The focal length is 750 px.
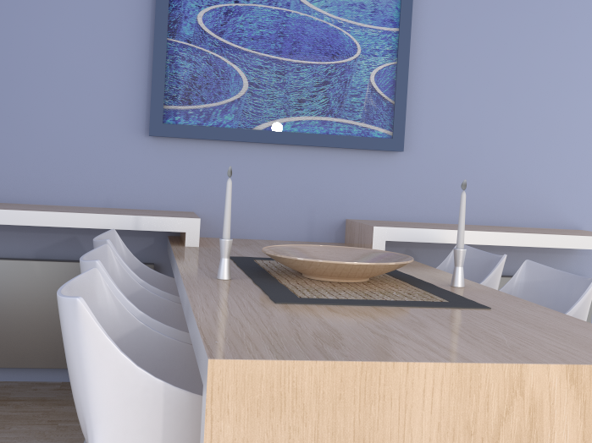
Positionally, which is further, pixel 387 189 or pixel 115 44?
pixel 387 189

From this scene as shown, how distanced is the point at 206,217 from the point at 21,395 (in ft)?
3.80

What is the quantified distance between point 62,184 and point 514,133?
7.53ft

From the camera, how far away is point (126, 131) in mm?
3538

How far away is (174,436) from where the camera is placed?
58.4 inches

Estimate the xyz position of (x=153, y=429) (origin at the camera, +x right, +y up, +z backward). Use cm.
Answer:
(-28, -41, -148)

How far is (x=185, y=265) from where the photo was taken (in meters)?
2.57

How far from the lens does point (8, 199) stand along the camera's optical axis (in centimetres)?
345

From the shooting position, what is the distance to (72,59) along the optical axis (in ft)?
11.4

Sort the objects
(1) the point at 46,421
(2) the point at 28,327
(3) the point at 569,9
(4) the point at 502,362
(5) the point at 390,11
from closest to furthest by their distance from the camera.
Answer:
(4) the point at 502,362, (1) the point at 46,421, (2) the point at 28,327, (5) the point at 390,11, (3) the point at 569,9

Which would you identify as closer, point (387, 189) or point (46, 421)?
point (46, 421)

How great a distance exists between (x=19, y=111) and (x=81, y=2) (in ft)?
1.92

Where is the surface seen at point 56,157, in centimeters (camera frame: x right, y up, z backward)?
(-113, 30, -348)

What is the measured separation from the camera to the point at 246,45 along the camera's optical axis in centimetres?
355

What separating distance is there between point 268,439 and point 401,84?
2.65m

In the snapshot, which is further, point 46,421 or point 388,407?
point 46,421

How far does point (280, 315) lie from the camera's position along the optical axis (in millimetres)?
1771

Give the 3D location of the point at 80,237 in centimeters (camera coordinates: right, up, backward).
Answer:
(-102, -8, -353)

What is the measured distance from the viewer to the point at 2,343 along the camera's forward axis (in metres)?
3.42

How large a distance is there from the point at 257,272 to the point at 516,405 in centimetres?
117

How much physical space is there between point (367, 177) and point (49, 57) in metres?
1.64

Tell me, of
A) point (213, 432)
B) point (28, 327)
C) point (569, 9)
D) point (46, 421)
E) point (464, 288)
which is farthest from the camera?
point (569, 9)

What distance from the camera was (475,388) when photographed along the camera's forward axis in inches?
56.4
